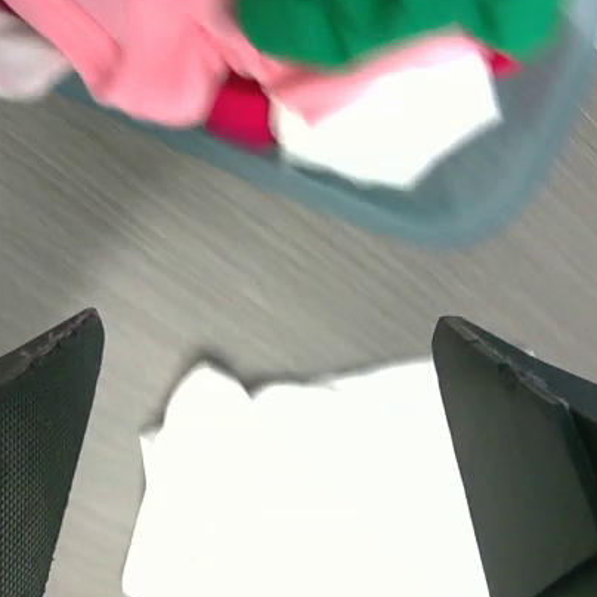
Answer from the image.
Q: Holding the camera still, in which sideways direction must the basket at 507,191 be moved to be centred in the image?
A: left
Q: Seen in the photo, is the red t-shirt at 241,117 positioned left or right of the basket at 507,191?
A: left
